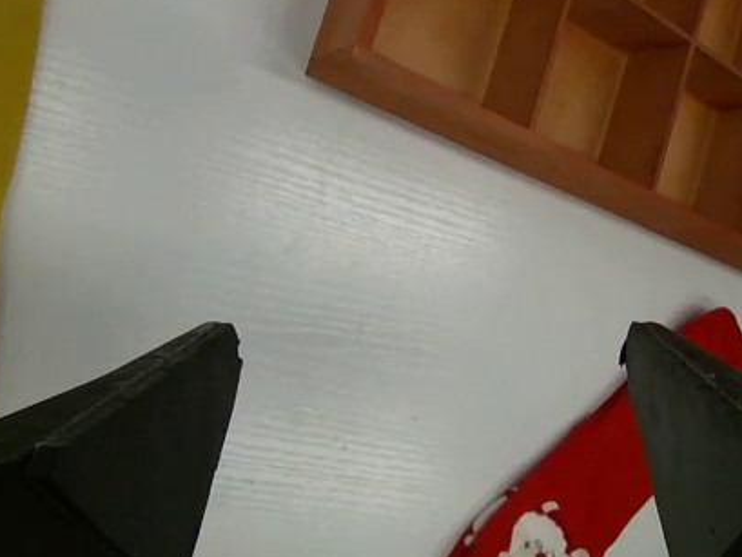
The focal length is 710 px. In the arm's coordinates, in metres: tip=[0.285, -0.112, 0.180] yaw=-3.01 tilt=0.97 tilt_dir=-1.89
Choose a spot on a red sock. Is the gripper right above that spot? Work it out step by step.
Red sock: pixel (536, 547)
Going straight down, the gripper lands at: (220, 281)
Gap right in the picture ≈ 0.163 m
Gap up in the picture ≈ -0.155 m
Picture right, in the arm's axes = (cos(yaw), sin(yaw)) = (cos(-3.01), sin(-3.01)) = (-0.991, -0.131)
Picture up, in the arm's axes = (-sin(yaw), cos(yaw)) = (0.131, -0.991)
Move = gap right × picture right + gap up × picture up = 0.163 × (-0.991, -0.131) + (-0.155) × (0.131, -0.991) = (-0.182, 0.132) m
New position = tip + move = (0.285, -0.112) + (-0.182, 0.132) = (0.103, 0.020) m
Distance to move = √((-0.182)² + 0.132²) = 0.225 m
Lined up (within 0.02 m)? 0.225 ≥ 0.02, so no
